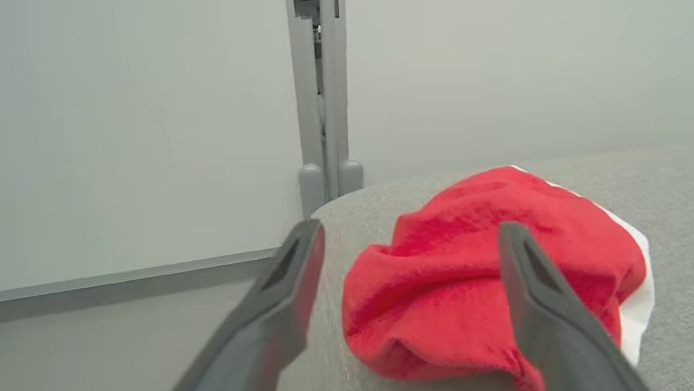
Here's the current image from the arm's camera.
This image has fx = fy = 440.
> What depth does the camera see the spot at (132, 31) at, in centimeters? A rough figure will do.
Looks like 57 centimeters.
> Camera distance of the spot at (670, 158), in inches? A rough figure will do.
Somewhere near 16 inches.
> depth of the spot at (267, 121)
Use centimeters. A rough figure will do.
Estimated at 66 centimeters.
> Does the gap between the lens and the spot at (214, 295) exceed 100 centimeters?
Nope.
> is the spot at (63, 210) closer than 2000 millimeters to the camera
Yep.
